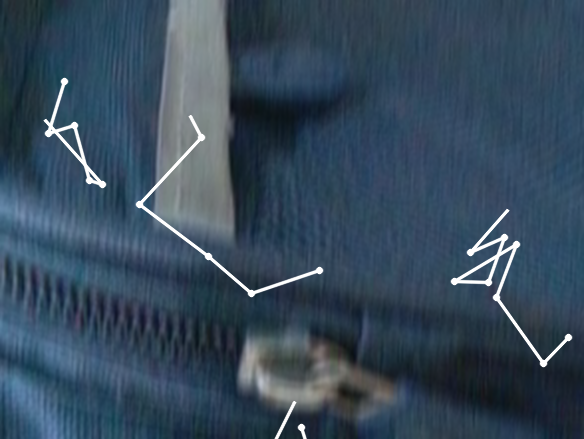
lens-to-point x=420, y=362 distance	9.7 cm
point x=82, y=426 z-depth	10.6 cm
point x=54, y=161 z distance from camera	10.4 cm
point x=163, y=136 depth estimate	10.5 cm
